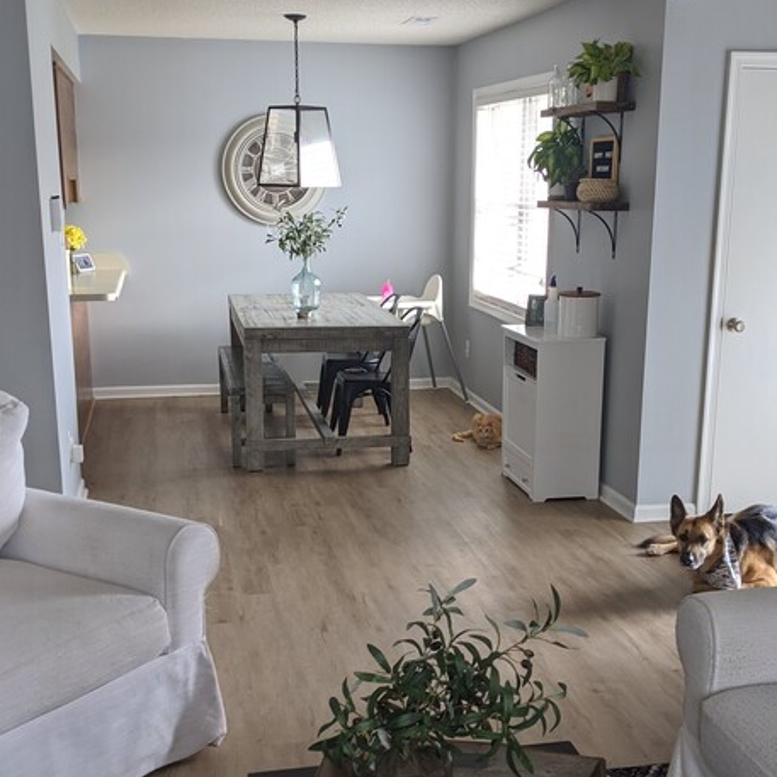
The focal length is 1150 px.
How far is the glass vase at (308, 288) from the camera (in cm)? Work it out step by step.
Edges: (306, 258), (306, 318)
Actual size ≈ 32.7 cm
Apparent size = 318 - 258 = 60 px
Depth = focal length · actual size / apparent size = 1150 · 32.7 / 60 = 626.8 cm
